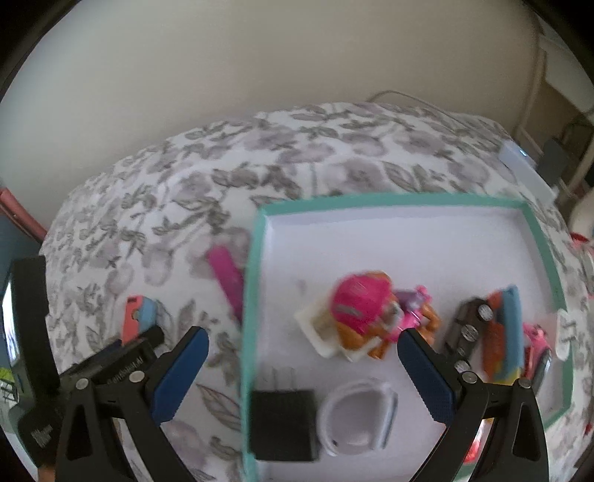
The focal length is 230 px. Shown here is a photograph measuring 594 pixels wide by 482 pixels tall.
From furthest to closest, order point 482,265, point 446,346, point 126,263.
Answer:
point 126,263, point 482,265, point 446,346

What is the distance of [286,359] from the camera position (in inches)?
6.33

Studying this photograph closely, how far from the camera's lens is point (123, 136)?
1.232 feet

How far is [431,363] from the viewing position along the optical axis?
0.234ft

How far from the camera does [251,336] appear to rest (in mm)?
151

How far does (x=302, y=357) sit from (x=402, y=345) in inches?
3.35

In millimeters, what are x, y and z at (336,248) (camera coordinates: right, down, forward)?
(31, -11, 195)

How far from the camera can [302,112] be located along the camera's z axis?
0.320m

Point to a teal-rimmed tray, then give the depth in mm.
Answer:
(256, 260), 177 mm

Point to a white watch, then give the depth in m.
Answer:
(358, 421), 0.131 m

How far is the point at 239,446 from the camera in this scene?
0.133 m

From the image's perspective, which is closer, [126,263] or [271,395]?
[271,395]

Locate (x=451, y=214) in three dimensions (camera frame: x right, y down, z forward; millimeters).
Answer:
(150, -46, 188)

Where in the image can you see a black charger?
(284,425)

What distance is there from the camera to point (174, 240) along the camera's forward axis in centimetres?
23.7

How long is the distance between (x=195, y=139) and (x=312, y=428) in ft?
1.471

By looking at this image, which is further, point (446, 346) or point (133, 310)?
point (133, 310)

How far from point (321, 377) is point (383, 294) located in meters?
0.085

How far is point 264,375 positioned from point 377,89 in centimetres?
46.1

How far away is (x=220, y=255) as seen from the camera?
207mm
